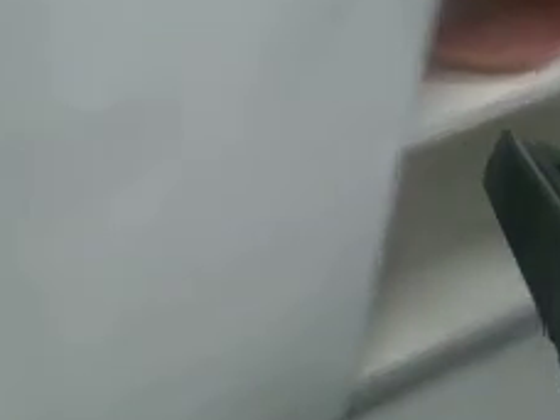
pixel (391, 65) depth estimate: 49 centimeters
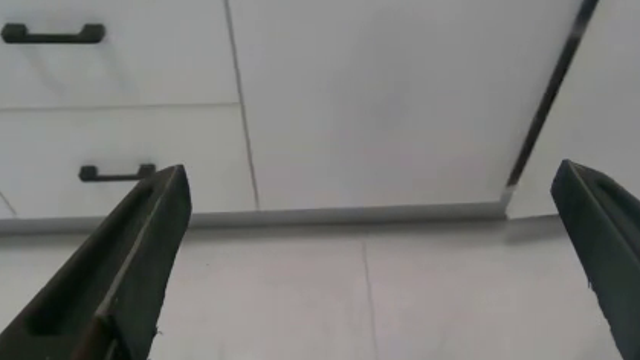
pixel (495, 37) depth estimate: 60 centimeters
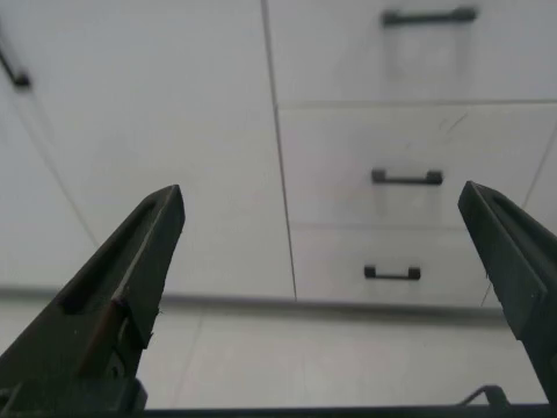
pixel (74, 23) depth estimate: 50 centimeters
